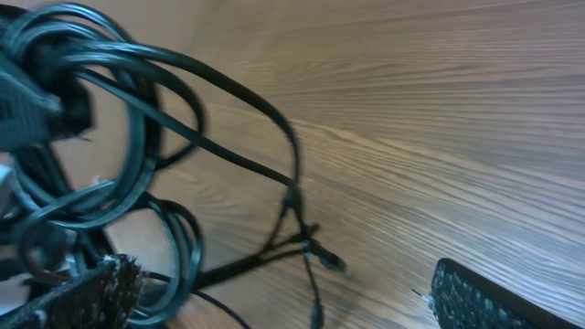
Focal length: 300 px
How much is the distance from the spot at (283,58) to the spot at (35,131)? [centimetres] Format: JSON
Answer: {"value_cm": 54.0}
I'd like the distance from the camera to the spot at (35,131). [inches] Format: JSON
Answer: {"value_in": 4.0}
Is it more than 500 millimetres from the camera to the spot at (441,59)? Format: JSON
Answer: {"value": false}
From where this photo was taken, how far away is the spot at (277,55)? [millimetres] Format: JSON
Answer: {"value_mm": 616}
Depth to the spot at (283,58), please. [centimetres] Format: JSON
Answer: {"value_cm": 59.8}
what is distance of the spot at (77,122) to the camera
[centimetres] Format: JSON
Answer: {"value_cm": 11.1}
